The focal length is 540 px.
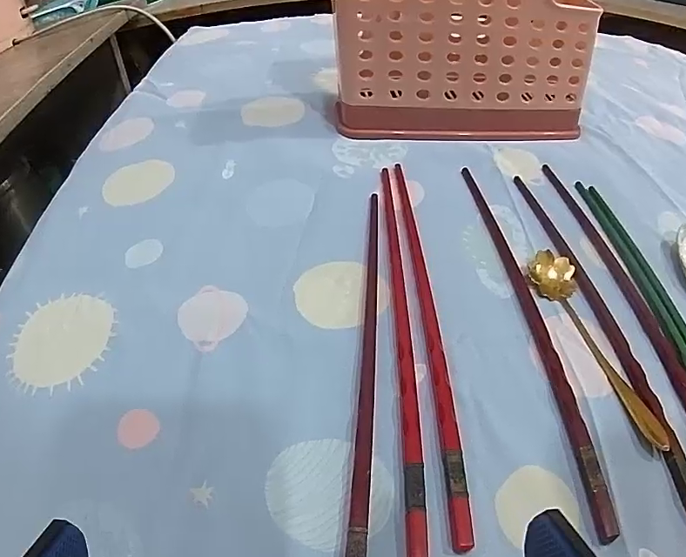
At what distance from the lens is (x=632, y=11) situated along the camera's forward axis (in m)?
0.655

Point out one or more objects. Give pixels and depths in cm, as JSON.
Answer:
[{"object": "pink perforated utensil holder", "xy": [462, 45], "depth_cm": 32.2}, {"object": "gold flower spoon", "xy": [597, 345], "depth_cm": 23.4}]

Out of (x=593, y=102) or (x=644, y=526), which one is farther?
(x=593, y=102)

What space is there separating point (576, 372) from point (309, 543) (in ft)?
0.455

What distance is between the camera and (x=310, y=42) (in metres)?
0.522

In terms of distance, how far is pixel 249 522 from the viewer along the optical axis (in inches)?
7.09

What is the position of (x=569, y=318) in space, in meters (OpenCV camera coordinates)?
(0.112, 0.017, 0.247)

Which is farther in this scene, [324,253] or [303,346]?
[324,253]

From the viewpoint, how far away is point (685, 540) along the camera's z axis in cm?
16.2

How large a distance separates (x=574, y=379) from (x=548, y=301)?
0.048 m

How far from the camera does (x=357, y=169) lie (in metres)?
0.341

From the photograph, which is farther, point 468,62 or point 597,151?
point 597,151

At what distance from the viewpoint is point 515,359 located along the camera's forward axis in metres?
0.230

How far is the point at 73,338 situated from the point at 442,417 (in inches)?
7.32

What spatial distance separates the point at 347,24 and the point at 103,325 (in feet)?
0.769

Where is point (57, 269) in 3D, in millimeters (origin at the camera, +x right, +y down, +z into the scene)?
(-171, -10, 292)

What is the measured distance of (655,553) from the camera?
16.0 cm

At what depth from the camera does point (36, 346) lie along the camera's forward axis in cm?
24.8
